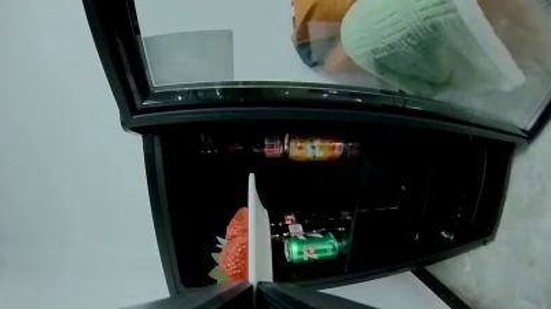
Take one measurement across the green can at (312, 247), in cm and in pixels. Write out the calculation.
Real span ≈ 12.7 cm
Edges: (284, 251), (339, 245)
Span in the image = √((339 − 284)² + (251 − 245)²) = 55 px
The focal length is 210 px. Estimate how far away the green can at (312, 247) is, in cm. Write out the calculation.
Distance = focal length × real span ÷ span in the image = 210 × 12.7 ÷ 55 = 48.5 cm
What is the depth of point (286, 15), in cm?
20.9
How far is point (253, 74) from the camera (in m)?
0.254
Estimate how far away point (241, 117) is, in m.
0.268
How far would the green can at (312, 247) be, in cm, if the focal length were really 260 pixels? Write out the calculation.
Distance = focal length × real span ÷ span in the image = 260 × 12.7 ÷ 55 = 60.0 cm
